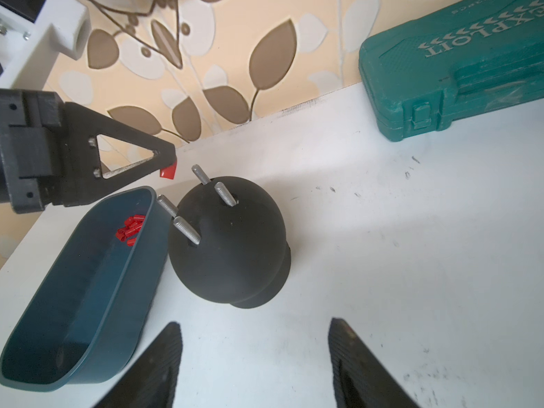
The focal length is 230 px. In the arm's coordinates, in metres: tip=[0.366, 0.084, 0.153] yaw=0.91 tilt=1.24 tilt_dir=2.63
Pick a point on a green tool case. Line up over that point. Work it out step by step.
Green tool case: at (487, 55)
Going straight down, the gripper lands at: (324, 385)
Error right in the picture ~ 0.240 m
Error up in the picture ~ 0.254 m
Picture right, in the arm's axes = (cos(yaw), sin(yaw)) = (cos(0.91), sin(0.91)) = (0.614, 0.790)
Picture up, in the arm's axes = (-sin(yaw), cos(yaw)) = (-0.790, 0.614)
Move = error right * picture right + error up * picture up = 0.240 * (0.614, 0.790) + 0.254 * (-0.790, 0.614) = (-0.053, 0.346) m
Target = tip + move = (0.366, 0.084) + (-0.053, 0.346) = (0.313, 0.430) m
Length of the move = sqrt((-0.053)**2 + 0.346**2) = 0.350 m
Lined up already (within 0.02 m)? 0.350 >= 0.02, so no
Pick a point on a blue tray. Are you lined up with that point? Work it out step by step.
Blue tray: at (72, 342)
Going straight down, the gripper lands at: (324, 385)
Error right in the picture ~ -0.345 m
Error up in the picture ~ 0.060 m
Picture right, in the arm's axes = (cos(yaw), sin(yaw)) = (cos(0.91), sin(0.91)) = (0.614, 0.790)
Picture up, in the arm's axes = (-sin(yaw), cos(yaw)) = (-0.790, 0.614)
Move = error right * picture right + error up * picture up = -0.345 * (0.614, 0.790) + 0.060 * (-0.790, 0.614) = (-0.259, -0.236) m
Target = tip + move = (0.366, 0.084) + (-0.259, -0.236) = (0.107, -0.152) m
Length of the move = sqrt((-0.259)**2 + (-0.236)**2) = 0.350 m
Lined up (within 0.02 m)? 0.350 >= 0.02, so no
